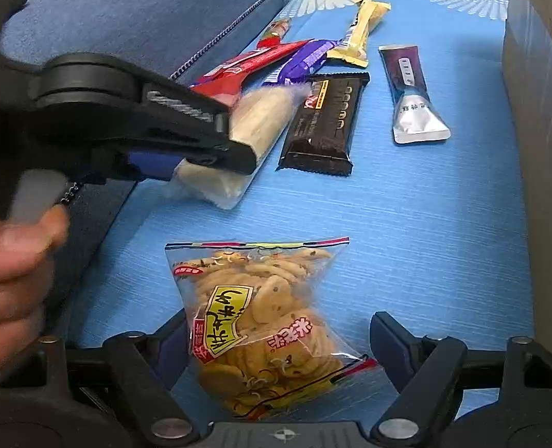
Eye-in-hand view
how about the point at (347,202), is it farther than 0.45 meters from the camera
no
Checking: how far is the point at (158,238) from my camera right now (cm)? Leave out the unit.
24.9
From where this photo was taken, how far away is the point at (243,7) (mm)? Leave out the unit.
422
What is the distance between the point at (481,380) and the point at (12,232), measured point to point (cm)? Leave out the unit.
14.4
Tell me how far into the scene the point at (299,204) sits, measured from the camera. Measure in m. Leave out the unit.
0.241
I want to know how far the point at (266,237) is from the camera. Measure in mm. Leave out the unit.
229
